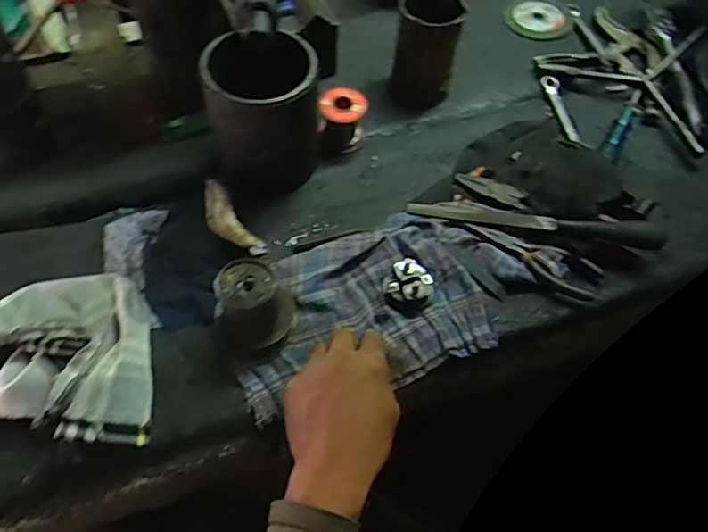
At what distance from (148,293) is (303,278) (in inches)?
6.03

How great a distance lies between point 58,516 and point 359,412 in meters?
0.269

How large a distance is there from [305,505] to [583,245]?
0.375m

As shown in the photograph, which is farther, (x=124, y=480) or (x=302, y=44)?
(x=302, y=44)

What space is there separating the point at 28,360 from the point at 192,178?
0.244 meters

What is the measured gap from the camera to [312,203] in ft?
2.002

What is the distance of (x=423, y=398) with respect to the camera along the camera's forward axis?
57.7cm

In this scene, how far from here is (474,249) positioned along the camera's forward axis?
0.572 m

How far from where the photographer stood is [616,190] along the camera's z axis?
0.590 metres

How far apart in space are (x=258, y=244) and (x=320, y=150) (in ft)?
0.494

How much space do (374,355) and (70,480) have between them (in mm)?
269

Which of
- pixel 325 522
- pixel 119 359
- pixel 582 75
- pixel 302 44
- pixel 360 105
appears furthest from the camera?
pixel 582 75

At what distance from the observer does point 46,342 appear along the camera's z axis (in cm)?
45.8

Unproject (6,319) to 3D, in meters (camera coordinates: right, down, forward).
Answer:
(-0.298, 0.046, 0.477)

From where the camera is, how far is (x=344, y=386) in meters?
0.417

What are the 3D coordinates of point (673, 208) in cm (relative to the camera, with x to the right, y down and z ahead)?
(36.2, -6.5, 62.9)

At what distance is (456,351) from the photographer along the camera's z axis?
1.686 ft

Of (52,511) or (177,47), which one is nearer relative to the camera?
(52,511)

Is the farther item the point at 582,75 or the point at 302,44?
the point at 582,75

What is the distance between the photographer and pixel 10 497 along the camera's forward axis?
440mm

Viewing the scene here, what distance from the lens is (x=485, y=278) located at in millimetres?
558

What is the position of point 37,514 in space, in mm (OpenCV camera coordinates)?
(-257, 201, 450)

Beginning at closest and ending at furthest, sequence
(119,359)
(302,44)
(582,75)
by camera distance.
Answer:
1. (119,359)
2. (302,44)
3. (582,75)
